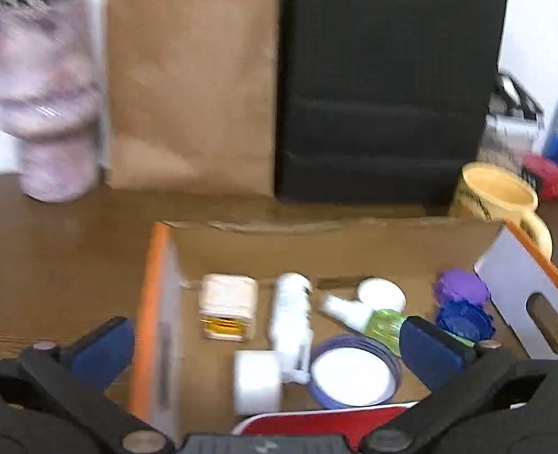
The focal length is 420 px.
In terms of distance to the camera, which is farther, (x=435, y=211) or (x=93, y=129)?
(x=435, y=211)

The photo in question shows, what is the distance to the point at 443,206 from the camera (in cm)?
52.3

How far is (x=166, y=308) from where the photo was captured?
0.901 feet

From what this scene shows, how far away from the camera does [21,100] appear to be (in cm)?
37.0

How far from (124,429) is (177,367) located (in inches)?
9.31

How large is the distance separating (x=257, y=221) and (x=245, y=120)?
0.117m

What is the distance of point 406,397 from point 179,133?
0.372m

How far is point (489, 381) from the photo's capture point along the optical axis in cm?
7.7

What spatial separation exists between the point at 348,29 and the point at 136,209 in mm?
310

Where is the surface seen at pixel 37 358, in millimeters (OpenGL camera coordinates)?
(-57, -31, -83)

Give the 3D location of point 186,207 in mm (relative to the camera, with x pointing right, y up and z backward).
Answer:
(-107, 22, -476)

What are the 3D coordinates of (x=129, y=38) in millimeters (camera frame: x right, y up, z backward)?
(-173, 219, -428)

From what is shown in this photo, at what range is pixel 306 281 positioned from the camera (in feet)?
1.132

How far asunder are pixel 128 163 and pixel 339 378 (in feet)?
1.182

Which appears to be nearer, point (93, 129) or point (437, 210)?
point (93, 129)

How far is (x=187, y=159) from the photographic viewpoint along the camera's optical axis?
48.5cm

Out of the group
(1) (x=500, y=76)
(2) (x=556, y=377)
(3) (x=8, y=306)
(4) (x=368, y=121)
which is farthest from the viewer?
(1) (x=500, y=76)

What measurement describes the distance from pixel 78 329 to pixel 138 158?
0.247 meters

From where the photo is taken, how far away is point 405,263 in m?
0.377

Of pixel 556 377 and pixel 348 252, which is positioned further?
pixel 348 252

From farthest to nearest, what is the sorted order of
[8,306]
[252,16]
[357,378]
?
[252,16], [8,306], [357,378]

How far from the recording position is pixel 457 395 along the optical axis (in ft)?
0.242

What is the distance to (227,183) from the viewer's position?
0.498m
